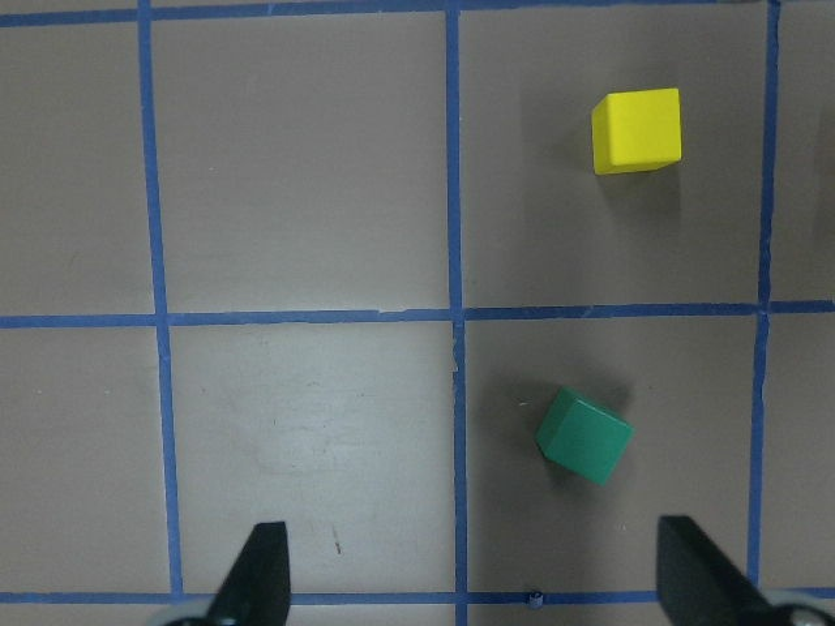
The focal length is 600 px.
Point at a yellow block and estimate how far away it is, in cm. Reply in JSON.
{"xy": [637, 131], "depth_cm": 41.6}
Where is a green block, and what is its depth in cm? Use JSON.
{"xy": [582, 436], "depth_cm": 43.4}
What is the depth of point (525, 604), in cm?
49.9
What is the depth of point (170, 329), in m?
0.484
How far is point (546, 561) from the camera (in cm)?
49.6
